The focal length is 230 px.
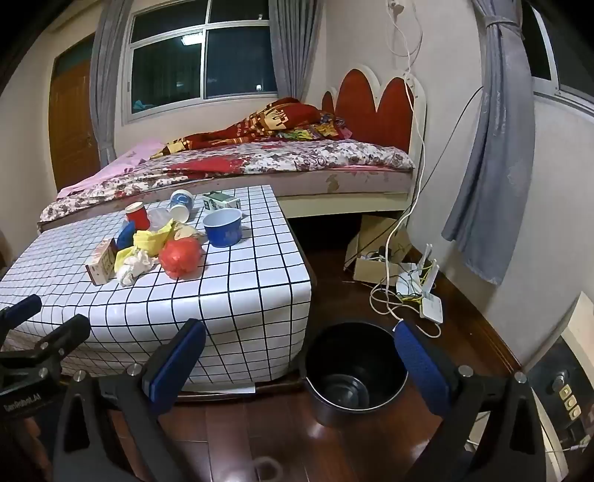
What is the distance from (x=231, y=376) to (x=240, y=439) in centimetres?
23.1

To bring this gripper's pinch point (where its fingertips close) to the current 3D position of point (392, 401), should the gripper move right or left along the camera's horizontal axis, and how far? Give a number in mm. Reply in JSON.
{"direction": "right", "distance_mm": 176}

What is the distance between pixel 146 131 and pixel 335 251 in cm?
212.7

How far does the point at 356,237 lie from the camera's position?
116.7 centimetres

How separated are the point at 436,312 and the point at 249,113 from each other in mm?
2205

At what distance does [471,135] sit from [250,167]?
0.890m

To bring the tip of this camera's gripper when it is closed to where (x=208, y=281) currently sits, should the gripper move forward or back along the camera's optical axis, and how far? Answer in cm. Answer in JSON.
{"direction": "forward", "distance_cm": 20.9}

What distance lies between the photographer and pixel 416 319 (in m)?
0.806

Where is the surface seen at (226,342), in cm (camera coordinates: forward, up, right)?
(35.9, -14.9, -12.5)

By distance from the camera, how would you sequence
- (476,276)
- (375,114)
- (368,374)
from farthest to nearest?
(375,114) > (476,276) > (368,374)

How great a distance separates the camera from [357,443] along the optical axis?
1.444 ft

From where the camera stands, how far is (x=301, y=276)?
0.345 m

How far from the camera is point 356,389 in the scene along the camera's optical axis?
57.3 cm

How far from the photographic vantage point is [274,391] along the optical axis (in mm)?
543

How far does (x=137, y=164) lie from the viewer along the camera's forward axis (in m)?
1.094

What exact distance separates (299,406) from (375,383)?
22.3 cm

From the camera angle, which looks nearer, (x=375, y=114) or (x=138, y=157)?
(x=375, y=114)

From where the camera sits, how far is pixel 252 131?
1.501 meters

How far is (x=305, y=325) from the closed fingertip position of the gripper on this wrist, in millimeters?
277

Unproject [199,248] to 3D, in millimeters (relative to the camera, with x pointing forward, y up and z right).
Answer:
(358, 11, -167)

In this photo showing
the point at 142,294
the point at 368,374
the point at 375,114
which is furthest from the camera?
the point at 375,114

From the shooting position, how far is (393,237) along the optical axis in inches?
44.84

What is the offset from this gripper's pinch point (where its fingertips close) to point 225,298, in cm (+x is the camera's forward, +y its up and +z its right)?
(18.7, -2.6, -10.9)

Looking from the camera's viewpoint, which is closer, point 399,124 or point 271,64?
point 399,124

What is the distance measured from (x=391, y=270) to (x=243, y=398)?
773 millimetres

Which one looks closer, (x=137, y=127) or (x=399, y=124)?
(x=399, y=124)

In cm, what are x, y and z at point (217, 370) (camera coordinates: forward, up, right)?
(41.0, -24.0, -17.0)
